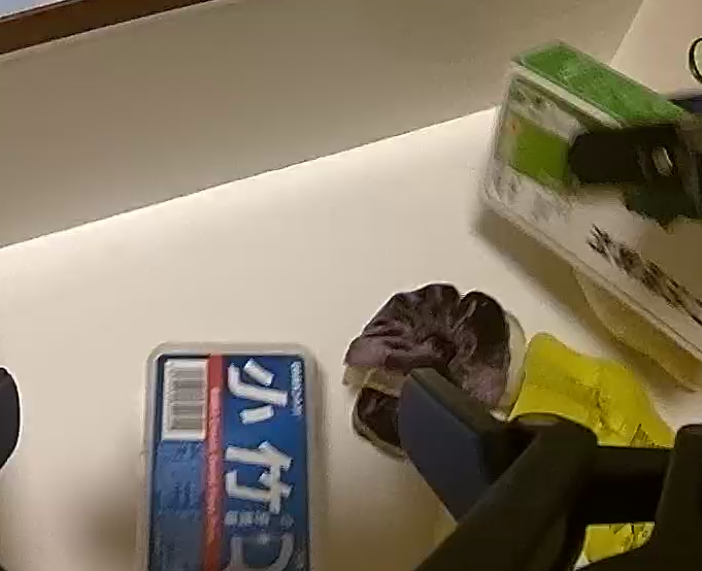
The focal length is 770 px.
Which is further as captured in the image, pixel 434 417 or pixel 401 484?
pixel 401 484

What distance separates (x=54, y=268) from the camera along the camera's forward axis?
0.283 meters

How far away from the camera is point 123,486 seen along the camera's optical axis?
0.831 feet

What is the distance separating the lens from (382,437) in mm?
261

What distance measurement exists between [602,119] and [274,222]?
139 millimetres

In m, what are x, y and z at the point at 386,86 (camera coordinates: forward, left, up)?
(0.293, -0.015, 0.077)

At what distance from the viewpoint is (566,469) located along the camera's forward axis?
9.3 centimetres

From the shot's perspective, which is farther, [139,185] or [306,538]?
[139,185]

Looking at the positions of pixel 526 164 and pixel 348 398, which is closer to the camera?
pixel 526 164

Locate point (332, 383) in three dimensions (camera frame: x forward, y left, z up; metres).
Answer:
(0.282, 0.006, -0.036)

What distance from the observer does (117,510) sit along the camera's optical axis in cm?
24.9

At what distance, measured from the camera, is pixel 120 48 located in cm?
21.6

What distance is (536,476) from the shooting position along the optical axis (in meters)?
0.091

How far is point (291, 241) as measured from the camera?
0.304 meters

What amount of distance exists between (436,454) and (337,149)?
0.687 feet

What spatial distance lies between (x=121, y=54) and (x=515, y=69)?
125mm

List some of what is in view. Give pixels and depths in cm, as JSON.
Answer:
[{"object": "white box", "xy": [128, 78], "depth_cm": 22.9}]

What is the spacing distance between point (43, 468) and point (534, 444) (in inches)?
8.00
